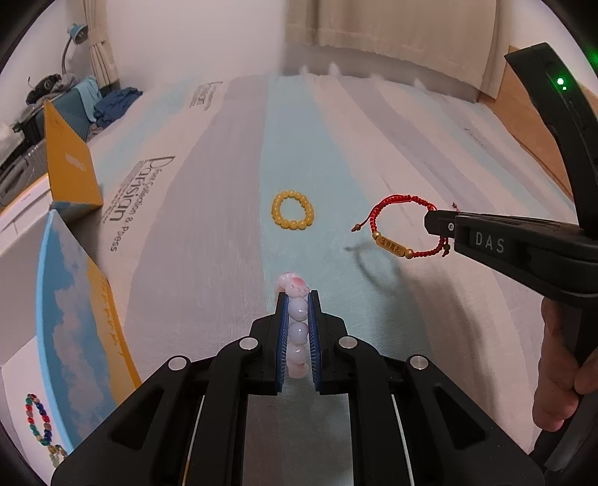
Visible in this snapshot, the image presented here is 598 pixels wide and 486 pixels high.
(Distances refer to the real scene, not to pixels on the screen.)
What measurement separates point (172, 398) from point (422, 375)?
0.243 ft

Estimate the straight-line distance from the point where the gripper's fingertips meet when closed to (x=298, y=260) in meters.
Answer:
0.107

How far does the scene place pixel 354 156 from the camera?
1.307 ft

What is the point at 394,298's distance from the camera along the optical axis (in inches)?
8.11

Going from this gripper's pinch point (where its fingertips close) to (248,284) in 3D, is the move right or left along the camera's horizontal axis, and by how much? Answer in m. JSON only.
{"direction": "left", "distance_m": 0.047}

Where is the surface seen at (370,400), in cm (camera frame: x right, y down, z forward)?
(2.0, 4.2, 4.9)

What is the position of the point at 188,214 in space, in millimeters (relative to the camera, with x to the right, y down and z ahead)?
(-143, -41, 278)

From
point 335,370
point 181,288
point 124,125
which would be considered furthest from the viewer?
point 124,125

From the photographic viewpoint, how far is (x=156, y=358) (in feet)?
0.514

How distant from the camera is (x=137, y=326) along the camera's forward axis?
173 millimetres

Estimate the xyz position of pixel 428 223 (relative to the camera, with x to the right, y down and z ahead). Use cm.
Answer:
(10.5, -1.8, 16.4)

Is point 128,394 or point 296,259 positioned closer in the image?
point 128,394

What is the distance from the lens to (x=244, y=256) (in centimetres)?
23.7

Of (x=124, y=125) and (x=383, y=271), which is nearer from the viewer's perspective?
(x=383, y=271)

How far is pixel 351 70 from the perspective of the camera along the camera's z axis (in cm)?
84.9

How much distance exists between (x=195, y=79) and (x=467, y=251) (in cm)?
114.6

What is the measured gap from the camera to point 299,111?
0.558 meters

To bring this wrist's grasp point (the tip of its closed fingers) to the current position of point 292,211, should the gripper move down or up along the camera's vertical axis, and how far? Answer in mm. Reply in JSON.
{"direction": "up", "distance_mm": 78}

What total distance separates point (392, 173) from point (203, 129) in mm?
447

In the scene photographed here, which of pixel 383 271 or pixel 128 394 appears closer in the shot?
pixel 128 394

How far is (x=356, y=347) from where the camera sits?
0.073m

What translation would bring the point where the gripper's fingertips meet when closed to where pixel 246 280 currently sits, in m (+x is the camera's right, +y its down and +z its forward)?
(-0.049, -0.001, 0.087)

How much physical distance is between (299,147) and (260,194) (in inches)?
6.42

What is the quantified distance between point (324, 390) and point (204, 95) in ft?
2.973

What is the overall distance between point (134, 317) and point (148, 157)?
38.6cm

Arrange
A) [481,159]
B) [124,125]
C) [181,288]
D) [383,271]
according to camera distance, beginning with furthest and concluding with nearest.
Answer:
[124,125]
[481,159]
[383,271]
[181,288]

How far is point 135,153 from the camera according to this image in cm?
42.3
